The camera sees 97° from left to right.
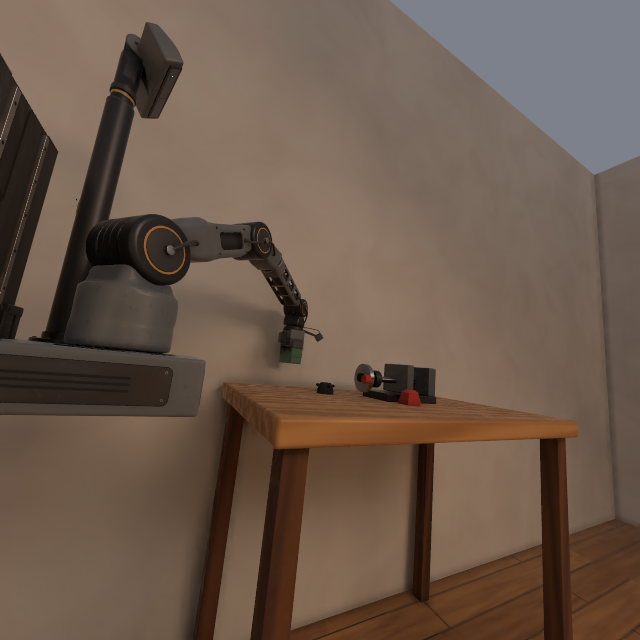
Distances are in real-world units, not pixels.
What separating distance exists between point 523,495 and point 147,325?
2.224 m

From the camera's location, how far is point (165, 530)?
86.2 centimetres

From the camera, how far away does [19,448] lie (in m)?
0.735

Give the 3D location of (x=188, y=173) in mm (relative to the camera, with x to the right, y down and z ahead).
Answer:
(-467, -520, 995)

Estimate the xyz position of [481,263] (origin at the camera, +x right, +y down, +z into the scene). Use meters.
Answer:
(0.997, -0.349, 1.729)

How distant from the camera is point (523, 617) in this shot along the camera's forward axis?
1.163m

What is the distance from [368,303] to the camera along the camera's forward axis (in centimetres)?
130.2

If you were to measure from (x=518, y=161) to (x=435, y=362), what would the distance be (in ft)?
5.677

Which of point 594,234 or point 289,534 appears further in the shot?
point 594,234

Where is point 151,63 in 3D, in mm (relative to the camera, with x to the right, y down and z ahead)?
(-375, -571, 624)

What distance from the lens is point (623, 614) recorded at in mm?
1235

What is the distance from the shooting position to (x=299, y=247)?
116.7 cm

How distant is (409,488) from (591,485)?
182.7cm

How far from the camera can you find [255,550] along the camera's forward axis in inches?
38.34

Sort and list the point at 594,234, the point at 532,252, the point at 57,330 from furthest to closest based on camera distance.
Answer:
the point at 594,234 > the point at 532,252 > the point at 57,330

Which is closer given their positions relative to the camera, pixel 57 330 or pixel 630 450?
pixel 57 330

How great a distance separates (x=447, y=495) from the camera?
4.626 feet

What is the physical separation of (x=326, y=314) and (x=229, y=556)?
36.02 inches

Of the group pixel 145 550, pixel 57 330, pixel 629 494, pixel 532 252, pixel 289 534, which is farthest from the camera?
pixel 629 494

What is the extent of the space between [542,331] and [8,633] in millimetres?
2758

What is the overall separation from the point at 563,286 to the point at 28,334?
305.7cm

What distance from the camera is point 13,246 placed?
0.434 m
